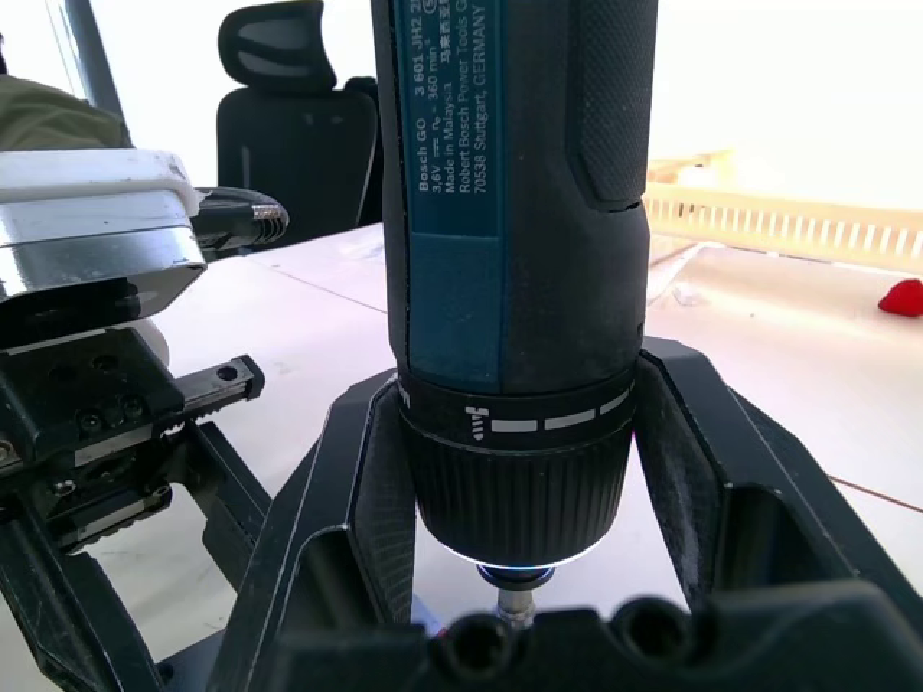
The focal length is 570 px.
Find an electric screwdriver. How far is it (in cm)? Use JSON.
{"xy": [517, 100], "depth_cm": 6.2}
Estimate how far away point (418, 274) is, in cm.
7.2
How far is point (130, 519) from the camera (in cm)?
14.5
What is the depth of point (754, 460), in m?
0.062
